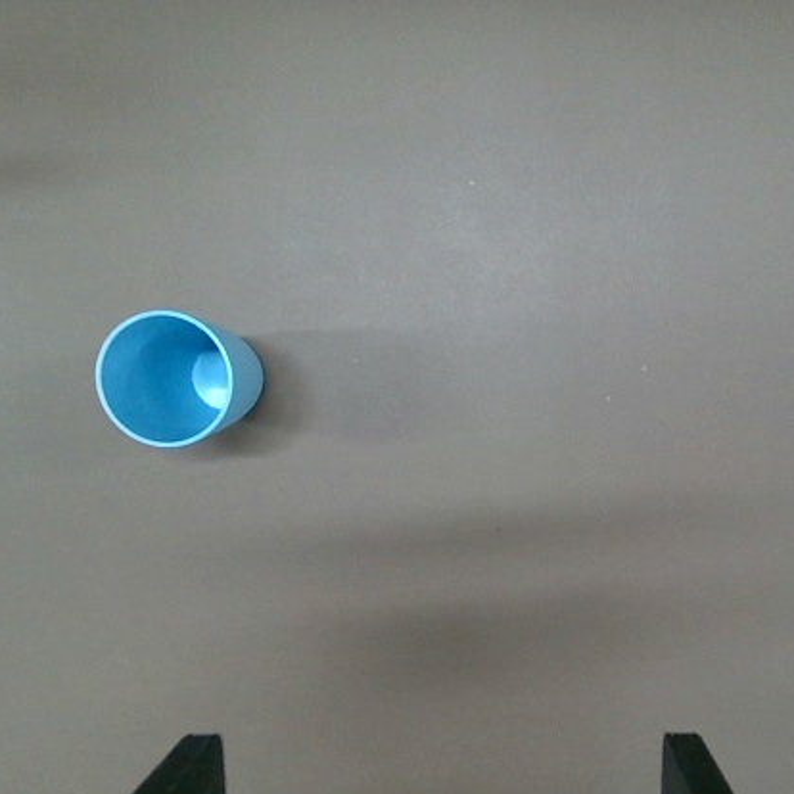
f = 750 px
the cup seen at (177, 378) depth estimate (millimetres):
509
the cup seen at (177, 378) offset left or right of the jaws (millimetres):
left by 207
the cup seen at (177, 378) vert. offset from the gripper's centerline, wrist cam (millimetres):
up by 93
